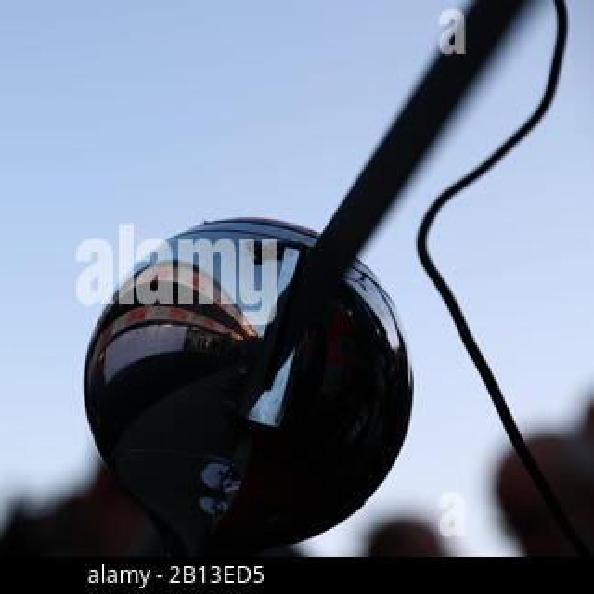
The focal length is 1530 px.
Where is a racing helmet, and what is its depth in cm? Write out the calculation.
Pixel: (214, 405)
Edge pixels: (154, 253), (333, 524)
Size in the image = sqrt((333 - 154)^2 + (524 - 253)^2) = 325 px
Physical size: about 27.0 cm
Depth = focal length * physical size / size in the image = 1530 * 27.0 / 325 = 127.1 cm
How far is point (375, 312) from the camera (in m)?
1.304
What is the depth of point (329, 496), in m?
1.274
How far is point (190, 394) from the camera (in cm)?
125.4
